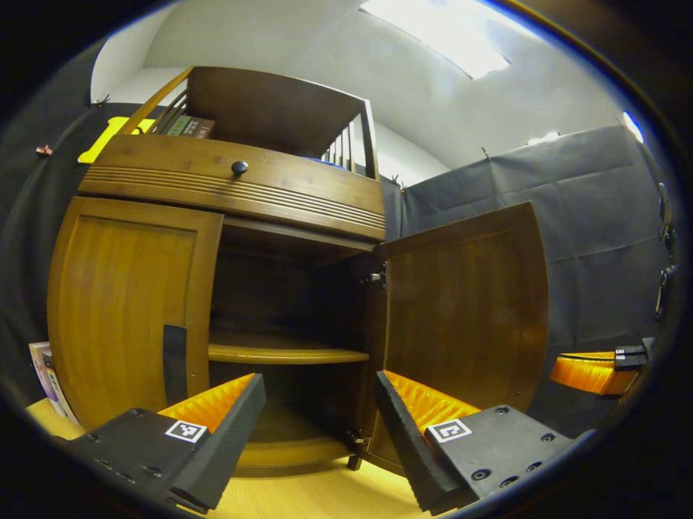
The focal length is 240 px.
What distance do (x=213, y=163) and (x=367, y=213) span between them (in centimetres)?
28.9

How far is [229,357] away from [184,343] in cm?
8.0

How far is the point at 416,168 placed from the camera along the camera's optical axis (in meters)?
1.916

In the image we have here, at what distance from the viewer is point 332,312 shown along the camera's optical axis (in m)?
0.575

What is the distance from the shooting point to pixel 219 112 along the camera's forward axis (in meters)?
0.581

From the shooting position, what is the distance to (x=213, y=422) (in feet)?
0.232

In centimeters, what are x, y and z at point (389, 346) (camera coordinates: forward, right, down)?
(37.8, 7.7, 16.7)

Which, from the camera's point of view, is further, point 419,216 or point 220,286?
point 419,216

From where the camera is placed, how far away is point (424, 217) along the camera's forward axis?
1316mm

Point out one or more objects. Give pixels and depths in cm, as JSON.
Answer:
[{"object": "wooden shoe cabinet", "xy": [232, 189], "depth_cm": 32.0}, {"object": "dark handle", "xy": [176, 354], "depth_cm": 21.2}, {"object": "shelf", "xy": [284, 354], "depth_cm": 33.9}]

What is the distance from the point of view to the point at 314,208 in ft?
1.251

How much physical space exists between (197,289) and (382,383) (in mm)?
272

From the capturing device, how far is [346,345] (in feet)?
1.560

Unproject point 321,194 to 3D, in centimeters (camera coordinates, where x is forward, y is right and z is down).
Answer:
(39.6, -4.2, -12.9)

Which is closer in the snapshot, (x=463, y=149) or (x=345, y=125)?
(x=345, y=125)

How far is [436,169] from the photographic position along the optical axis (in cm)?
211.4

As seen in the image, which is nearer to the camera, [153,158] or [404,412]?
[404,412]

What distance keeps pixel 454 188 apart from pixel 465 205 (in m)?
0.150
